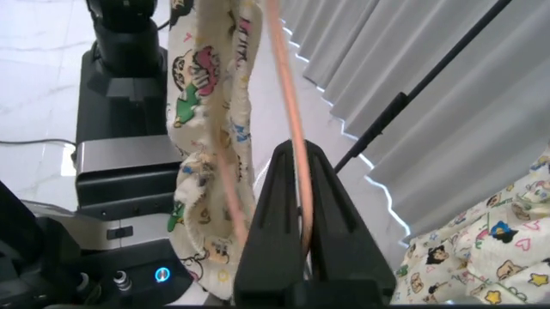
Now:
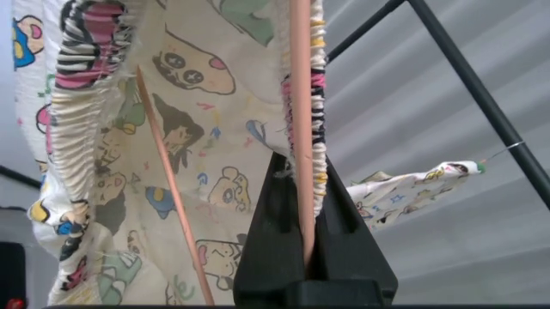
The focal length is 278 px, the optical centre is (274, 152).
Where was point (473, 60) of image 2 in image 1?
out of view
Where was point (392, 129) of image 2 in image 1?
[531, 120]
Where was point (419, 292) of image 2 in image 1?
out of view
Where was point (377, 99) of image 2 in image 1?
[502, 91]
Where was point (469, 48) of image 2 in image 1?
out of view
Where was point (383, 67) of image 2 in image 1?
[502, 56]
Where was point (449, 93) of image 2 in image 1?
out of view
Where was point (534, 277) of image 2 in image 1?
out of view
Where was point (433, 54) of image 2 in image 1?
out of view
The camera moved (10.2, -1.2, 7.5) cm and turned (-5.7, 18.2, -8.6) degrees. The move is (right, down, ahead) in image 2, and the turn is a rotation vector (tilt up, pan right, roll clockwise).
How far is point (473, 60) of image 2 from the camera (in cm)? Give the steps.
Match in image 1: out of view, so can't triangulate
Estimated depth ≈ 97.0 cm
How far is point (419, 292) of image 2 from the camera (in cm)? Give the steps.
Match in image 1: out of view, so can't triangulate
Estimated depth ≈ 105.3 cm
